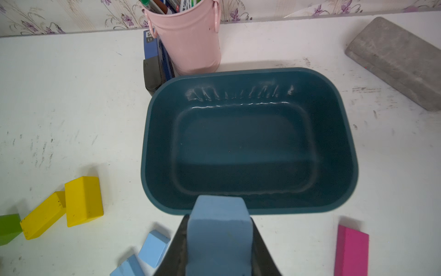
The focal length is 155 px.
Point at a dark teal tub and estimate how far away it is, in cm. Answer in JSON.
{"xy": [262, 76], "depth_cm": 21.1}
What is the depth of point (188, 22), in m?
0.193
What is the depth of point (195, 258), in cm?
7.3
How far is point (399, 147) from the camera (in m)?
0.231
